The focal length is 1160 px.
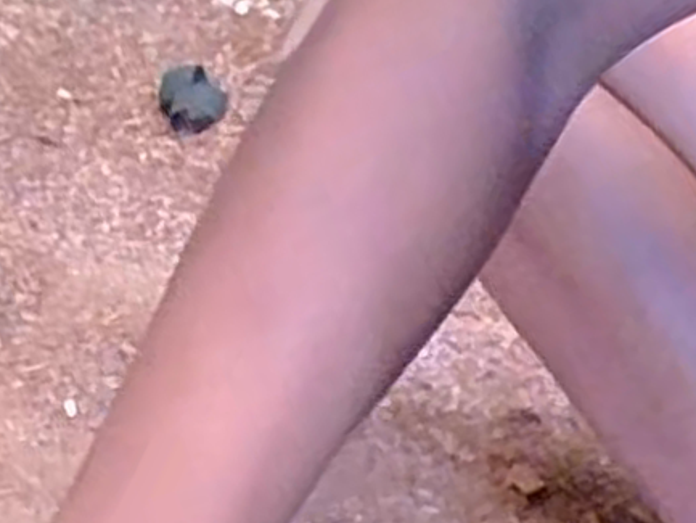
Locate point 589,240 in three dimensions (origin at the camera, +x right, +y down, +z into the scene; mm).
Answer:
(86, -7, 430)

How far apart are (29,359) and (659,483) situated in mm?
435

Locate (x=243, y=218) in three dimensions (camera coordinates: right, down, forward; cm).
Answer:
(-2.7, -1.1, 29.9)

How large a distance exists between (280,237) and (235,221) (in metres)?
0.016

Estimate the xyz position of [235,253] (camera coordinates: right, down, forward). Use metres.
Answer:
(-0.029, -0.002, 0.294)

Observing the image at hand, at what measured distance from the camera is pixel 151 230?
0.866 m

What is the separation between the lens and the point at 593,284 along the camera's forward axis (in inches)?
16.97

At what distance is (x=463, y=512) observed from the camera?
65.5cm

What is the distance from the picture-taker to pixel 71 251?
838mm

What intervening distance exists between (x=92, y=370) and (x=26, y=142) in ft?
0.980

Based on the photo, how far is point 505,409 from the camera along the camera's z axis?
720 mm

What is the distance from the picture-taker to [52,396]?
716mm

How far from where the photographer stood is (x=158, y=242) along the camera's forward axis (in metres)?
0.856

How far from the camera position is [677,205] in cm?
42.7

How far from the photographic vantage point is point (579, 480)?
0.677 m

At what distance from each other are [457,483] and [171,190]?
1.164 feet
